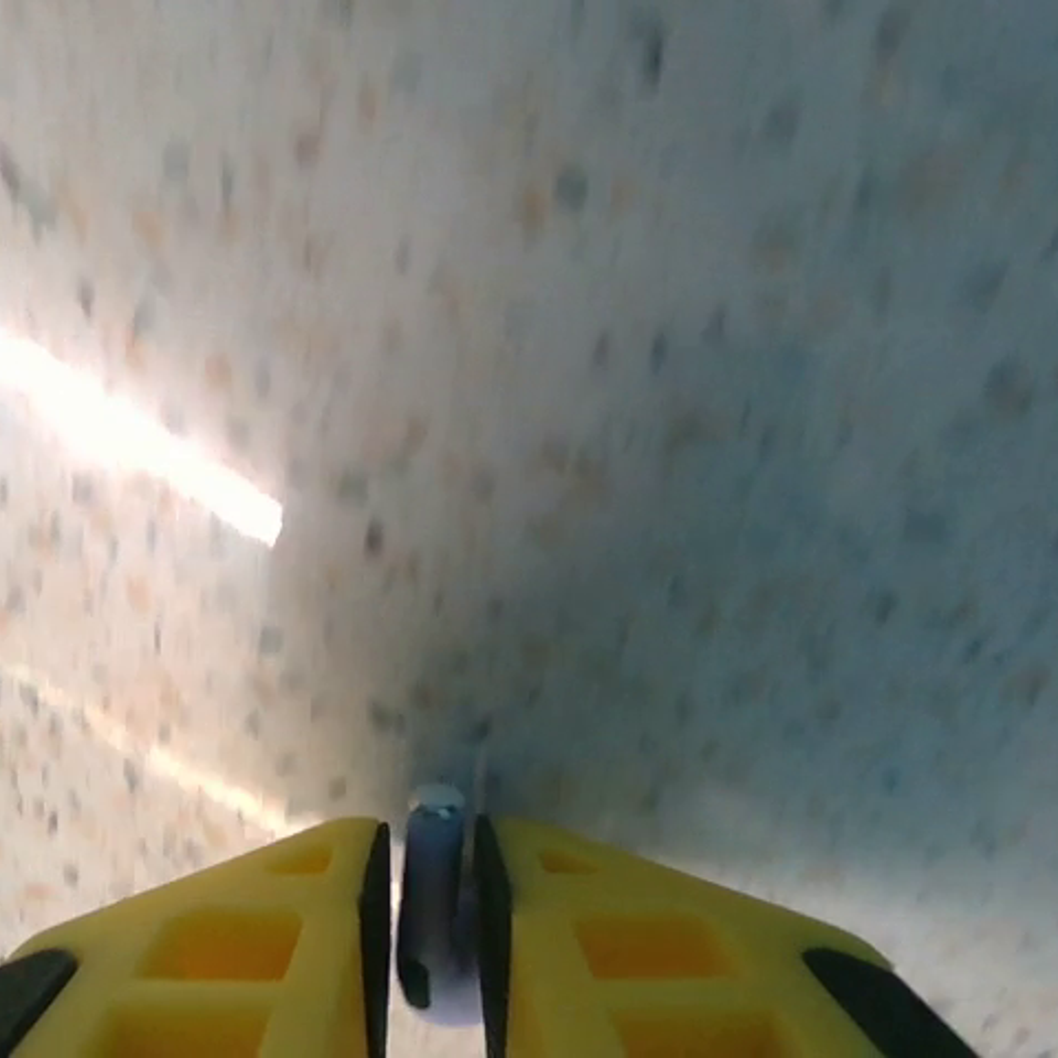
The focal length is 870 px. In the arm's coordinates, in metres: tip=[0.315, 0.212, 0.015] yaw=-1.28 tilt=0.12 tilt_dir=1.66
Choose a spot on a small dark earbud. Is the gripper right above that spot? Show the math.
Small dark earbud: at (437, 862)
Going straight down, the gripper lands at: (432, 858)
Error right in the picture ≈ 0.001 m
Error up in the picture ≈ 0.006 m
Picture right, in the arm's axes = (cos(yaw), sin(yaw)) = (cos(-1.28), sin(-1.28)) = (0.287, -0.958)
Picture up, in the arm's axes = (-sin(yaw), cos(yaw)) = (0.958, 0.287)
Move = error right · picture right + error up · picture up = 0.001 · (0.287, -0.958) + 0.006 · (0.958, 0.287) = (0.006, 0.001) m
Goal = tip + move = (0.315, 0.212) + (0.006, 0.001) = (0.321, 0.213) m
Length of the move = √(0.006² + 0.001²) = 0.006 m
Lined up (within 0.02 m)? 0.006 < 0.02, so yes
